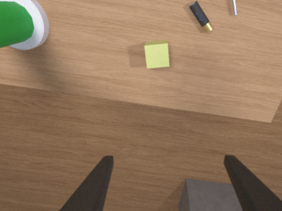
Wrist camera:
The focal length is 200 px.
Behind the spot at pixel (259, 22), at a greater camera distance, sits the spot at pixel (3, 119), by 113.6 cm.
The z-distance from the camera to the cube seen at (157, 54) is 32.6 cm.
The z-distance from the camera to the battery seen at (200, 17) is 31.6 cm.
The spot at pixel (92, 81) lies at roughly 39.9 cm from the camera.
